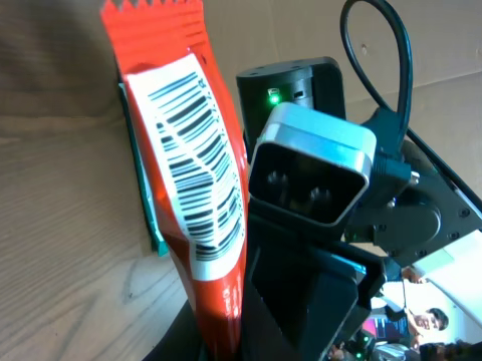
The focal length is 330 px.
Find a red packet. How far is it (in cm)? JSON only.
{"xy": [183, 111], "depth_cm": 5.3}
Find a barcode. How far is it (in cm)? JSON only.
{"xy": [172, 89], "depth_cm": 5.2}
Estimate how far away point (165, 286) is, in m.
0.499
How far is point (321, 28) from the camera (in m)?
0.760
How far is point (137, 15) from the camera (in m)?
0.048
